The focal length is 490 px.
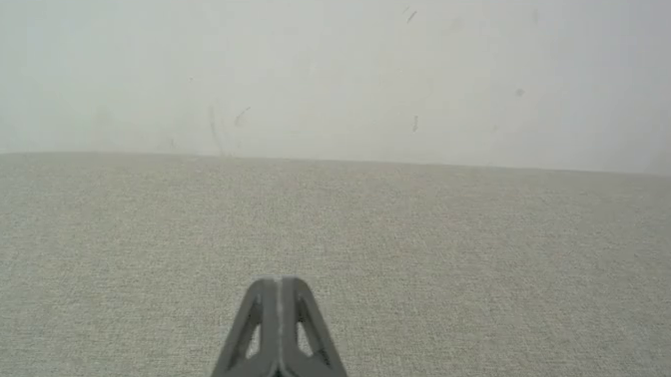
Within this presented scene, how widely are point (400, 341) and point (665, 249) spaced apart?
222 mm

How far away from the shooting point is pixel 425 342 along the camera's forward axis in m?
0.278

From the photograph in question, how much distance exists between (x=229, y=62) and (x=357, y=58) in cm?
16.2

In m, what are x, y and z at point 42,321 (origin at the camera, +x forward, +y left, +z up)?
(0.278, 0.178, -0.081)

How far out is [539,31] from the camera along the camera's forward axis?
2.062 ft

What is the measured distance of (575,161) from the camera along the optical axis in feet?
2.389

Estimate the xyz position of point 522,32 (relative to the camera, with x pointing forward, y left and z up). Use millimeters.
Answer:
(627, -225, 189)

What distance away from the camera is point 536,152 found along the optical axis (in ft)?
2.353

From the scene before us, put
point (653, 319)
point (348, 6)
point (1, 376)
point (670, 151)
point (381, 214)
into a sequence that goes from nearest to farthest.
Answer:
point (1, 376)
point (653, 319)
point (381, 214)
point (348, 6)
point (670, 151)

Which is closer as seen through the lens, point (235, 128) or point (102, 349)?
point (102, 349)

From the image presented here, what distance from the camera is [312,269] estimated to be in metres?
0.331

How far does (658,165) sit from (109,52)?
771mm

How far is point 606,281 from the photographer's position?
33.2 cm

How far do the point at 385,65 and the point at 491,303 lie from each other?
1.314ft

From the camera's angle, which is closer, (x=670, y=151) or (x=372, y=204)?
(x=372, y=204)

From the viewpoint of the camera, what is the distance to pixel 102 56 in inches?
23.75

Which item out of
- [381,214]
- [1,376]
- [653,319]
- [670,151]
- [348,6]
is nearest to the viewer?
[1,376]

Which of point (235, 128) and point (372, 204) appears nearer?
point (372, 204)

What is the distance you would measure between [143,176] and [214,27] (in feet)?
0.775

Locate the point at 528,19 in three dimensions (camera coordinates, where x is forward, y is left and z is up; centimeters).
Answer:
(62.0, -23.0, 20.2)

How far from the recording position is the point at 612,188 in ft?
1.481

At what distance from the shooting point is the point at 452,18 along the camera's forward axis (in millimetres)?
613

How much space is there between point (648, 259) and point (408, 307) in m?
0.182
